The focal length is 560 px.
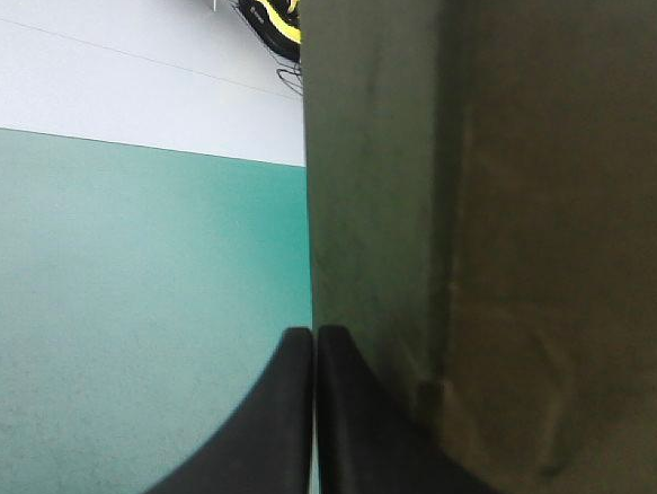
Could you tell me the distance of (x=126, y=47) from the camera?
2.137 m

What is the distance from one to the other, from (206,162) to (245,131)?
1.679 metres

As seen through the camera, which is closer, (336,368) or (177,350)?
(336,368)

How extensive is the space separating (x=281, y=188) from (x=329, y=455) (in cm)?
79.6

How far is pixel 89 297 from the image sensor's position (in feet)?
1.654

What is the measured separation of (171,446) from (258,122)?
2204 millimetres

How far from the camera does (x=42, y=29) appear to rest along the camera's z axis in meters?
1.878

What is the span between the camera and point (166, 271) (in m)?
0.588

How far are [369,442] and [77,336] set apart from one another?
0.454m

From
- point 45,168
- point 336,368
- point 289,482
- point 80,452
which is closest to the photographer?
point 289,482

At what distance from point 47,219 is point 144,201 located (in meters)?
0.124

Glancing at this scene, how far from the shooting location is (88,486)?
0.408 meters

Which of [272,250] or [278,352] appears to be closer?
[278,352]

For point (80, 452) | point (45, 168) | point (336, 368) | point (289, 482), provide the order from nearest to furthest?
point (289, 482)
point (336, 368)
point (80, 452)
point (45, 168)

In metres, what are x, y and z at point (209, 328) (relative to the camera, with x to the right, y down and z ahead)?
(-0.123, 0.084, 0.577)

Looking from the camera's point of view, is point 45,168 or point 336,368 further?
point 45,168

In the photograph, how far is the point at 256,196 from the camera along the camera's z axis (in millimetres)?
806

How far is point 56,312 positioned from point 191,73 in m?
2.140

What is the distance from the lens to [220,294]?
620 millimetres

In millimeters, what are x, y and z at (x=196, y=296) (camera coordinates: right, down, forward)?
(-141, 52, 595)

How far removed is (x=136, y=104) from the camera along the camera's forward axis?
1983 millimetres

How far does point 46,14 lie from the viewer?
1.931 meters

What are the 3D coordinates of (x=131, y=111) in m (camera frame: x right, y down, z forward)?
(-0.694, -0.479, 1.934)
